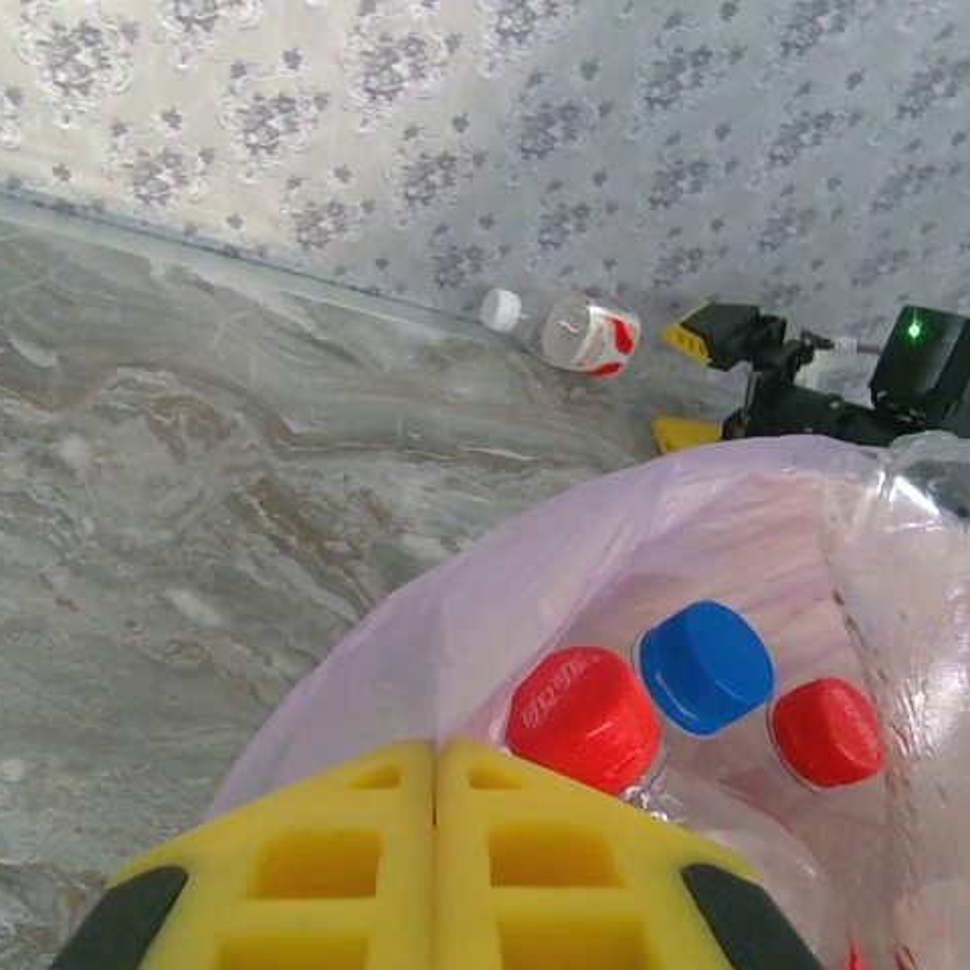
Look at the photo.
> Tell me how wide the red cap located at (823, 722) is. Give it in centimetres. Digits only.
2.2
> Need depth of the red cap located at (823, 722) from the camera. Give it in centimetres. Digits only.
17.1
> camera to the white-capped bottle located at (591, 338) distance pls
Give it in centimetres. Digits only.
64.3
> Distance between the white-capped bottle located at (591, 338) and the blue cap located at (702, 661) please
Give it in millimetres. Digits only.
505
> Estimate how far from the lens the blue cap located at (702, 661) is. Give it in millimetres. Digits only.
170
